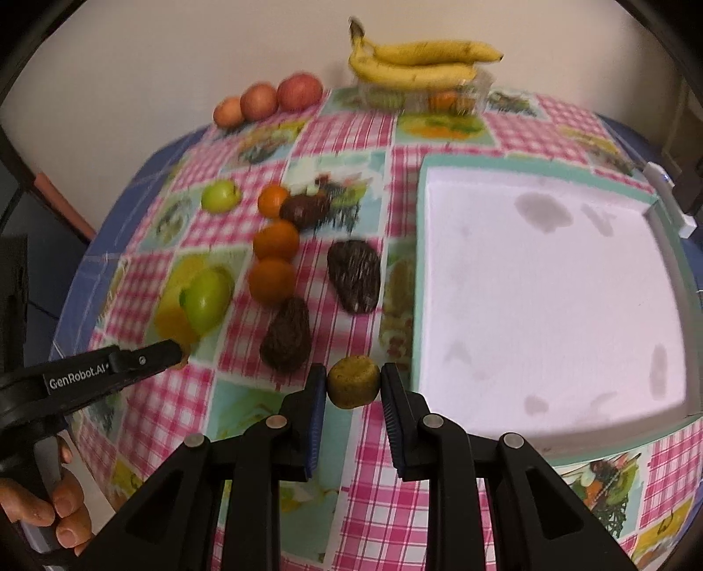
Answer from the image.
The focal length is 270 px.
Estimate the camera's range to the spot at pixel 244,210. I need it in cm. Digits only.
27.1
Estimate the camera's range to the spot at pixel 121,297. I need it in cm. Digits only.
27.4
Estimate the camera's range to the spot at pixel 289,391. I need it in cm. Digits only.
17.4
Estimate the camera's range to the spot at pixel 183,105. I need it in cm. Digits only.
41.8
